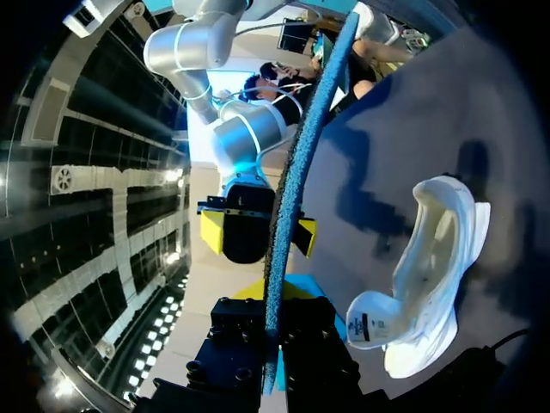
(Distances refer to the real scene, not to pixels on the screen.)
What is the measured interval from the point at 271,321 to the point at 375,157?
0.44 m

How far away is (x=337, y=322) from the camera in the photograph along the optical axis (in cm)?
40.2

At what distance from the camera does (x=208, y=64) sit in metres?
0.25

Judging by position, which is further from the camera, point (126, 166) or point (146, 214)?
point (146, 214)

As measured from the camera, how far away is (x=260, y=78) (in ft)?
3.93

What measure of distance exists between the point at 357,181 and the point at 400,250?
0.804 ft

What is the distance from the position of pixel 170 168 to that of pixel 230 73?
5.42m

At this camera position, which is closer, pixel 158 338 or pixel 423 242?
pixel 423 242

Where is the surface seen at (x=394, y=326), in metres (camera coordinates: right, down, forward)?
(0.138, 0.131, 0.140)

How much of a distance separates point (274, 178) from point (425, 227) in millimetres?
2153

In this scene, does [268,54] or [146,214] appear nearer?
[268,54]

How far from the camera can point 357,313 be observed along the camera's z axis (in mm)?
155

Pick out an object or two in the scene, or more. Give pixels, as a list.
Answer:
- white shoe (430, 275)

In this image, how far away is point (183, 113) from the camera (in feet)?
17.11

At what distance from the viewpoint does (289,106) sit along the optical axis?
124.5cm

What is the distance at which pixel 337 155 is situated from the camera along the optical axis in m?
0.60

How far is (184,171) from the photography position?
5829 millimetres

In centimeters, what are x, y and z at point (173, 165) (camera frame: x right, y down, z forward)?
(-358.4, -161.1, 567.4)
